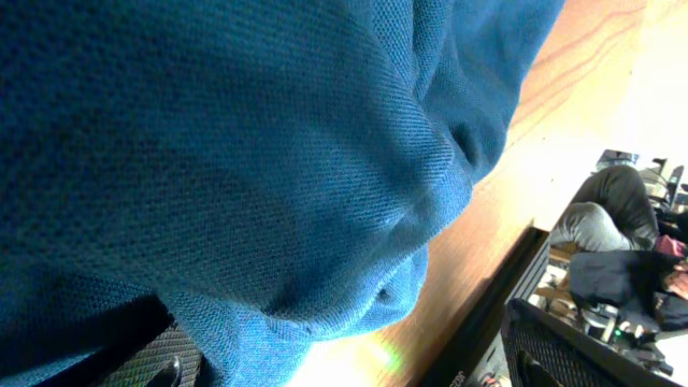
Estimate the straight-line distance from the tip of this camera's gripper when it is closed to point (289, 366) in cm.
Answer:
4.7

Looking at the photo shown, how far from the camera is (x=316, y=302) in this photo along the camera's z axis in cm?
7.5

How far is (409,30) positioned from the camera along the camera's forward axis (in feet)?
0.321

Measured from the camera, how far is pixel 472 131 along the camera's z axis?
0.513 feet

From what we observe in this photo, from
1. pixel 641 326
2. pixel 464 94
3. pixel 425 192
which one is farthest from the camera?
pixel 641 326

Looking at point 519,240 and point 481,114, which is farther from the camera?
point 519,240

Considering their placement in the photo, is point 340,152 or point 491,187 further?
point 491,187

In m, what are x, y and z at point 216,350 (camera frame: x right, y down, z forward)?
(-0.030, 0.037, 0.081)

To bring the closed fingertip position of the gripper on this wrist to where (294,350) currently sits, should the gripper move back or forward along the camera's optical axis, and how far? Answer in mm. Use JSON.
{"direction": "forward", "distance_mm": 29}

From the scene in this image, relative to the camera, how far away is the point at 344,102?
0.242 ft

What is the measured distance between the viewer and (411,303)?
0.153m

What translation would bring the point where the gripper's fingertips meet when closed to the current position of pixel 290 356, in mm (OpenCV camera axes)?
(-19, 25, 30)

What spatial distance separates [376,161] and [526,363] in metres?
0.053

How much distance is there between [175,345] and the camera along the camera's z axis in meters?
0.081

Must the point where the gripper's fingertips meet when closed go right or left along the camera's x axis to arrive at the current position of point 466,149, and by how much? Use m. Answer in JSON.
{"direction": "right", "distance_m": 0.053}

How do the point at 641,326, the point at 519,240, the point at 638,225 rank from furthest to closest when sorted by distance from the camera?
the point at 638,225 → the point at 641,326 → the point at 519,240

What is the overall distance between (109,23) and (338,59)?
0.039 m

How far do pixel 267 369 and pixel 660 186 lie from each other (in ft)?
8.965

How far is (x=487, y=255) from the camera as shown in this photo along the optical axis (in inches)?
11.80

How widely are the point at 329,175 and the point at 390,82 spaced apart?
2.8cm

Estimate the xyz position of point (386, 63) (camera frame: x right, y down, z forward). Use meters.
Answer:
(0.009, -0.030, 0.081)

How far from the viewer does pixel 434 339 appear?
0.267 m

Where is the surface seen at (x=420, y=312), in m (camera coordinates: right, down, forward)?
(0.050, 0.081, 0.238)

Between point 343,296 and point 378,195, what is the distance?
0.025 m

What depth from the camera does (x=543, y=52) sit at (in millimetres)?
269

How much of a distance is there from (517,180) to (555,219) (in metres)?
0.180

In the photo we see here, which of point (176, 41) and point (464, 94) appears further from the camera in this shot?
point (464, 94)
